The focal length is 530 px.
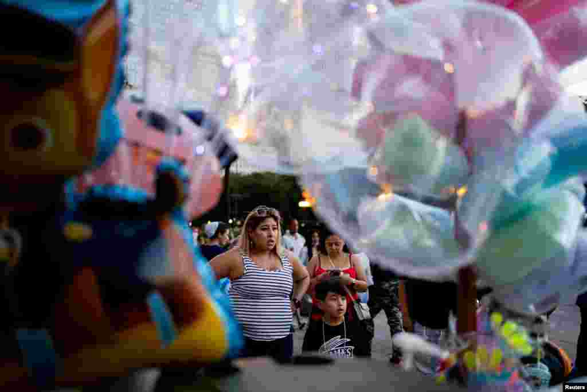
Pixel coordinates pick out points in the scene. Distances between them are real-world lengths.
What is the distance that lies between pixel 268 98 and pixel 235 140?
120 mm

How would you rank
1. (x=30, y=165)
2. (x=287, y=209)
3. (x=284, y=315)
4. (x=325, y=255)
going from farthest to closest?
(x=287, y=209)
(x=325, y=255)
(x=284, y=315)
(x=30, y=165)

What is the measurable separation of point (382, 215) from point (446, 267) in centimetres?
21

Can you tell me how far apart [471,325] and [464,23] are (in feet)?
2.11

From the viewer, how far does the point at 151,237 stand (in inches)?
33.2

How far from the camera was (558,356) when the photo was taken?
1694 mm

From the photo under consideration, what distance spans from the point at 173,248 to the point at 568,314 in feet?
21.6

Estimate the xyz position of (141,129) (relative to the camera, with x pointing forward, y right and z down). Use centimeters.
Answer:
(96, -27, -12)

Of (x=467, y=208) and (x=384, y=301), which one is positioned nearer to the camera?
(x=467, y=208)

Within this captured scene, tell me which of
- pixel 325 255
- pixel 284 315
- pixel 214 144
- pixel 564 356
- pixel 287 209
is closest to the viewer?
pixel 214 144

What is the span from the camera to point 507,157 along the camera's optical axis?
1031 millimetres

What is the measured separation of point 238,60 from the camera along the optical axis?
105 centimetres

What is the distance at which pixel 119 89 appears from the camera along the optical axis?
892mm

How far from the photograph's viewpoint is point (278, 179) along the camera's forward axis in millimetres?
26609

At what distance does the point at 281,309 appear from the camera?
2479mm

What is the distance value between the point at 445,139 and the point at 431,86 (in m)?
0.12

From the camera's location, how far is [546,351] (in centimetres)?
165

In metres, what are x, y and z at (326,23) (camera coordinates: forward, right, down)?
(1.14, 0.07, -0.37)

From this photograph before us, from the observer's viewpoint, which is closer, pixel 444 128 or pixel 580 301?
pixel 444 128

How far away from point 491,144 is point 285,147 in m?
0.45

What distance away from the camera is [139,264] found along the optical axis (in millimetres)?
832

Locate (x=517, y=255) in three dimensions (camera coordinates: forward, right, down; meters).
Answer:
(1.09, 0.46, 0.12)
